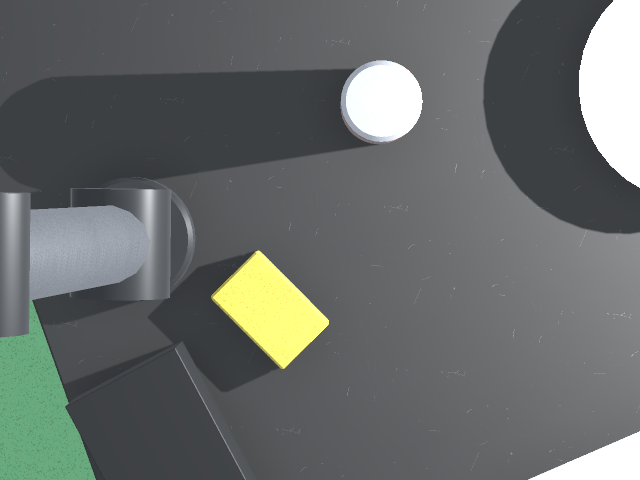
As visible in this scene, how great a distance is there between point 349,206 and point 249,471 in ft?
0.806

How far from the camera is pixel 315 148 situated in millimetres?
1707

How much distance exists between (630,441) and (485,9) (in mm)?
394

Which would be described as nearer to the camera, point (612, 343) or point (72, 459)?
point (612, 343)

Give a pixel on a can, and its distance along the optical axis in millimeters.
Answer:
(380, 102), 1583 millimeters

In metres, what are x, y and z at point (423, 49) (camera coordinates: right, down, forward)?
(0.090, -0.166, 1.703)

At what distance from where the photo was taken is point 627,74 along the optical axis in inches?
66.80

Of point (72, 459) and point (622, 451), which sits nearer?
point (622, 451)

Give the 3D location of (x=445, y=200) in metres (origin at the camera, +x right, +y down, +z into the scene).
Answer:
(0.109, -0.034, 1.708)

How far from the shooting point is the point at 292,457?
5.631 feet

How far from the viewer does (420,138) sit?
5.597 ft

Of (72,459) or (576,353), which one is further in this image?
(72,459)

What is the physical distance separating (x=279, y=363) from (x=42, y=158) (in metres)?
0.274

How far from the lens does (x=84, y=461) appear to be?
241.4 cm

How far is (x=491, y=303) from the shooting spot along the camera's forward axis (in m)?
1.710

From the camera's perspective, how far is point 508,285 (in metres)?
1.710

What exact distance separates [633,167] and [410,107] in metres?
0.220

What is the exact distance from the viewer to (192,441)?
164.3cm
